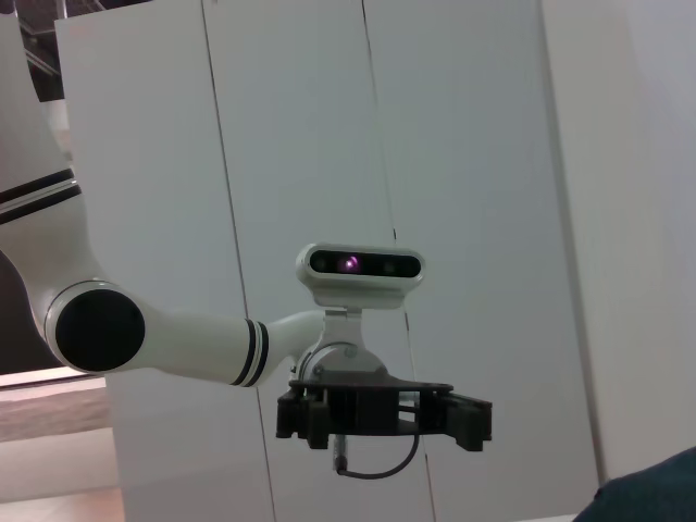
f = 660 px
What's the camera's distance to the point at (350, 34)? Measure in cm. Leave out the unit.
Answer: 156.4
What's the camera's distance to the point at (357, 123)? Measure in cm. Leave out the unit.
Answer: 156.2
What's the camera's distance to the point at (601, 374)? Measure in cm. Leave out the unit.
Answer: 140.5
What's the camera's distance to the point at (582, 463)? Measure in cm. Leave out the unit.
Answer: 149.7
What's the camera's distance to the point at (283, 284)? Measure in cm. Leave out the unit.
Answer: 158.0
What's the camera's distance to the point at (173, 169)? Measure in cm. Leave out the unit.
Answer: 161.5
